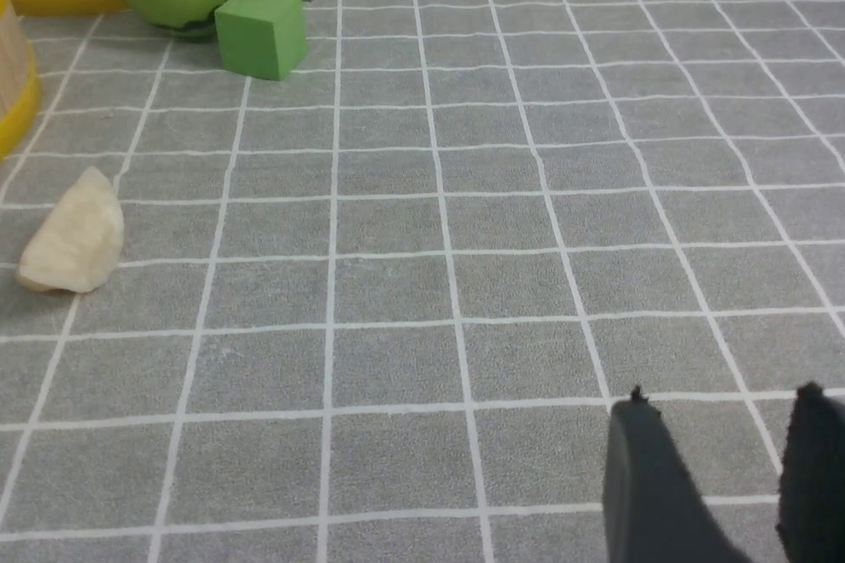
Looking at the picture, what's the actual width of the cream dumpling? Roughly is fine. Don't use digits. thirty-two millimetres
